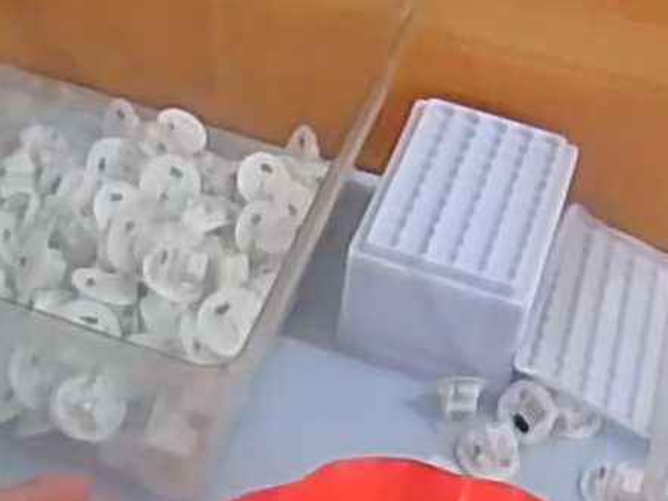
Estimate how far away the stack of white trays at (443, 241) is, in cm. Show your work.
Opposite edges: (491, 113), (411, 372)
True size ≈ 14.9 cm
Size in the image = √((491 − 411)² + (372 − 113)²) = 271 px
Focal length ≈ 1160 px
Distance from the camera = focal length × true size / size in the image = 1160 × 14.9 / 271 = 63.8 cm
